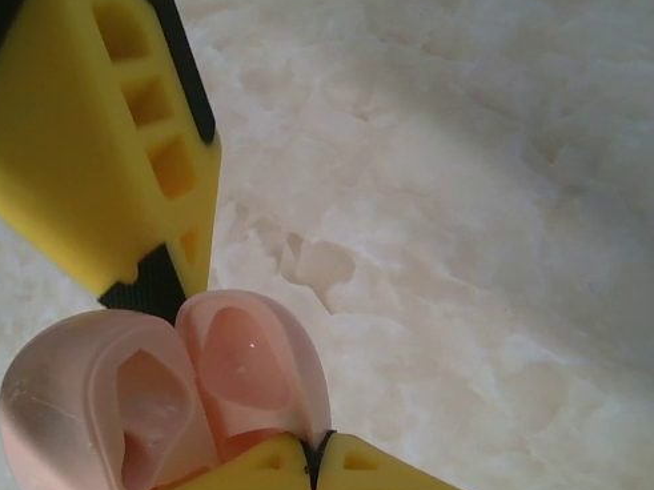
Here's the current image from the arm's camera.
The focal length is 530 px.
what depth is the point at column 61, row 161 at
Around 8.9cm.
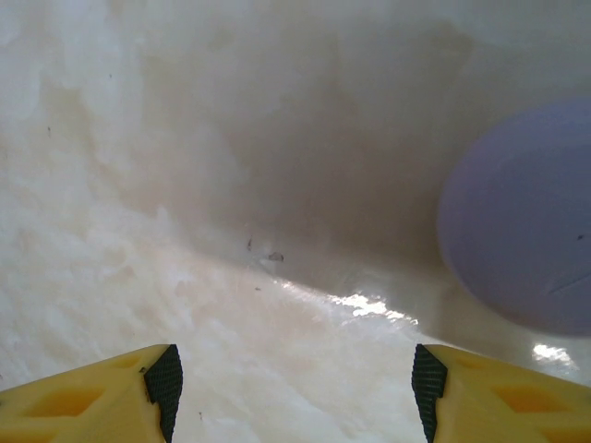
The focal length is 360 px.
what depth is the point at column 159, row 241 at
Around 13.0cm.
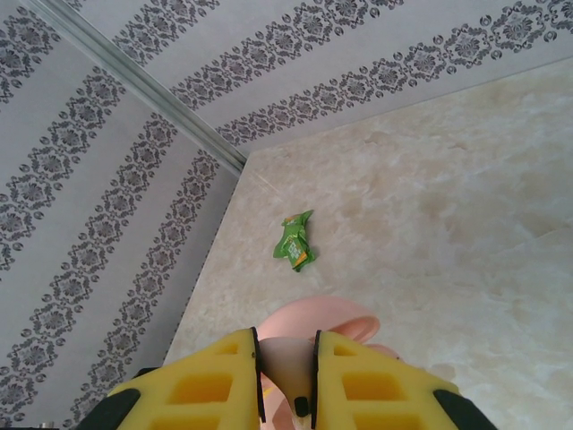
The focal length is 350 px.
what depth is the point at column 410, row 354 at
Around 39.9cm.
